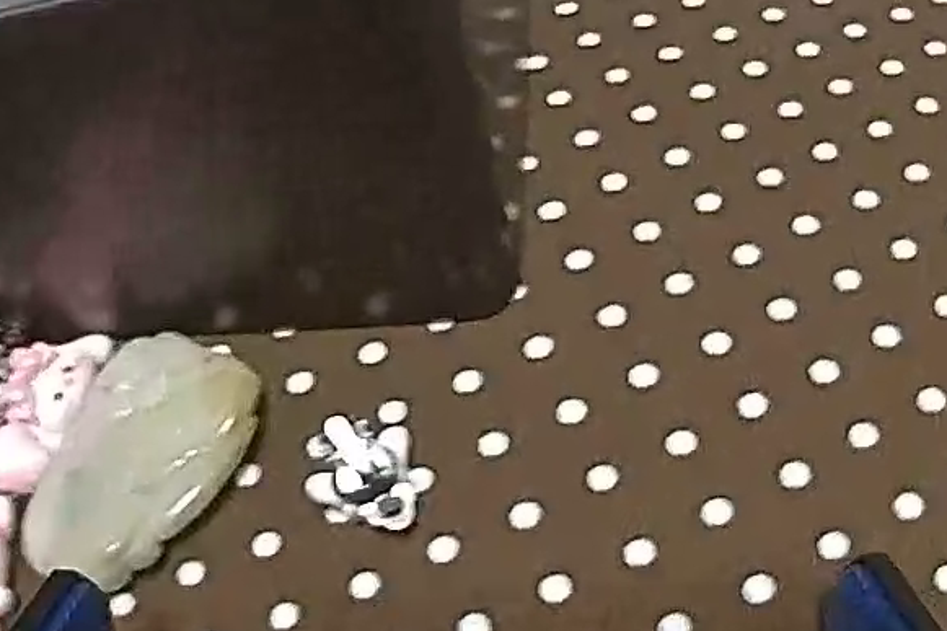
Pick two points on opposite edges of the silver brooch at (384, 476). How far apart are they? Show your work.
Actual size: about 1.7 cm
Endpoints: (318, 467), (433, 483)
Apparent size = sqrt((433 - 318)^2 + (483 - 467)^2) = 116 px
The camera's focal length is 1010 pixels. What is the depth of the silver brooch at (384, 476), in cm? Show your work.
Distance from the camera = focal length * actual size / apparent size = 1010 * 1.7 / 116 = 14.8 cm
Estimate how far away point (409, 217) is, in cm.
13.9
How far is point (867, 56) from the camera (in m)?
0.18
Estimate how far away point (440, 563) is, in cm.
13.5
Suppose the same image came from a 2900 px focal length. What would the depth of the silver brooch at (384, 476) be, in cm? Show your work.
Distance from the camera = focal length * actual size / apparent size = 2900 * 1.7 / 116 = 42.5 cm
